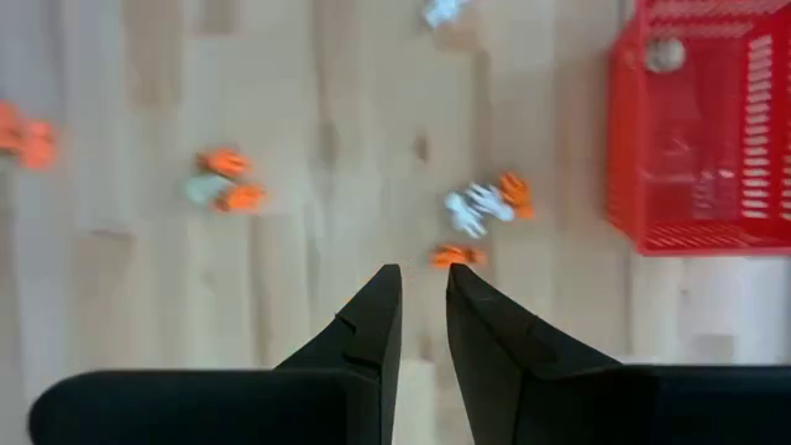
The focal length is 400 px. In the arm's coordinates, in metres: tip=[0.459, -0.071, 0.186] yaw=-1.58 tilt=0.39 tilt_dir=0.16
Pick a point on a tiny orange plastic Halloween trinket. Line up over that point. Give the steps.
Tiny orange plastic Halloween trinket: pixel (446, 252)
Where the gripper would land: (425, 253)
Error right in the image ≈ 0.014 m
Error up in the image ≈ 0.000 m
Image right, in the arm's axes = (cos(yaw), sin(yaw)) = (cos(-1.58), sin(-1.58)) = (-0.009, -1.000)
Image up, in the arm's axes = (-sin(yaw), cos(yaw)) = (1.000, -0.009)
Move = error right × image right + error up × image up = 0.014 × (-0.009, -1.000) + 0.000 × (1.000, -0.009) = (0.000, -0.014) m
New position = tip + move = (0.459, -0.071) + (0.000, -0.014) = (0.459, -0.085) m
Length of the move = √(0.000² + (-0.014)²) = 0.014 m
Lined up before the move (within 0.02 m)? 0.014 < 0.02, so yes
